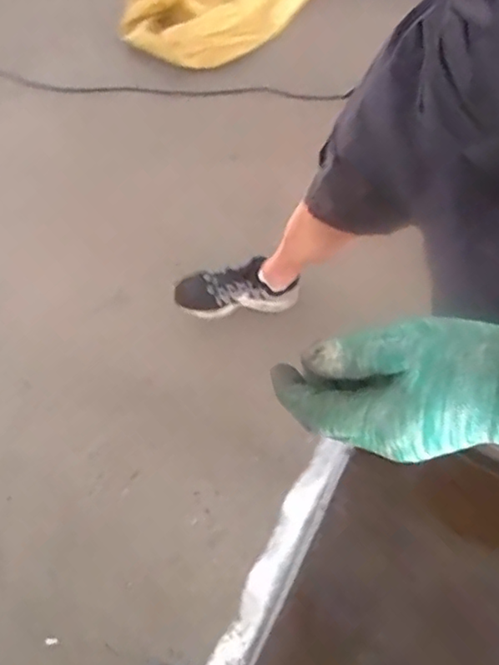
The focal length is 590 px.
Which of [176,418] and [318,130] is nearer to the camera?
[176,418]

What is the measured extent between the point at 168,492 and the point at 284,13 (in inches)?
50.65

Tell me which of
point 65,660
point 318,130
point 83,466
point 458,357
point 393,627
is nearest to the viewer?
point 458,357

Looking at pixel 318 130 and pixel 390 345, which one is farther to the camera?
pixel 318 130

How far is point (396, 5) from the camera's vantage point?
1.66 meters

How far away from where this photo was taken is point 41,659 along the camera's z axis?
1.19 m

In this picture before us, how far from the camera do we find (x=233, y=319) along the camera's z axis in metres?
1.39

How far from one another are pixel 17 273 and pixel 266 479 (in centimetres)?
82.2

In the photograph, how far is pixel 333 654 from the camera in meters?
0.68

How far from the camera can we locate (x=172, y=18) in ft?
5.38

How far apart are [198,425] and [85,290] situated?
19.29 inches

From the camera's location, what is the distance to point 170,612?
1204mm

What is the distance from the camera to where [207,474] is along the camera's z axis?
4.291 feet

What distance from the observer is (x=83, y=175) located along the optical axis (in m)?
1.61

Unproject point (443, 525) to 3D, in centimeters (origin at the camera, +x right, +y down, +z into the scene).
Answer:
(22.1, 22.0, 70.4)

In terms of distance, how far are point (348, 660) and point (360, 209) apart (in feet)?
1.88

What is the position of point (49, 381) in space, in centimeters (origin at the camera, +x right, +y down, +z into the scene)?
(-49.2, 12.0, 145.2)

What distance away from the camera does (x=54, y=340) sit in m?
1.48

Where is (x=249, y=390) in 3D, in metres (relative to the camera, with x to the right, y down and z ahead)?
(0.000, 0.130, 1.350)

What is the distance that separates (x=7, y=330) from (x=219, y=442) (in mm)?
609

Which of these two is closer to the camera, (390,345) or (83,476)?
(390,345)

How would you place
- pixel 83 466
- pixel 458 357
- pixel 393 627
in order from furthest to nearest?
pixel 83 466 → pixel 393 627 → pixel 458 357

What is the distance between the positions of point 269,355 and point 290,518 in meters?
0.86
